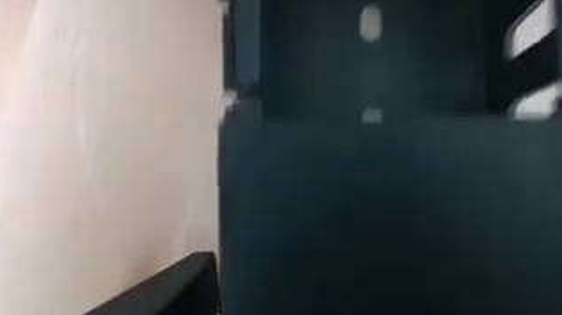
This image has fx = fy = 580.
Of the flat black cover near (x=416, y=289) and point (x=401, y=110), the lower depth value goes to the flat black cover near (x=416, y=289).
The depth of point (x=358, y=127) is 7.1 cm.
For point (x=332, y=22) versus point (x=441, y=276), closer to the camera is point (x=441, y=276).
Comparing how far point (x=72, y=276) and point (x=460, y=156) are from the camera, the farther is point (x=72, y=276).
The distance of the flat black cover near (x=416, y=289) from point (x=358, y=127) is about 2.1 cm.
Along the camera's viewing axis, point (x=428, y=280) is 7.0 cm out.
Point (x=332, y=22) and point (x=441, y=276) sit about 6.2 cm from each other.
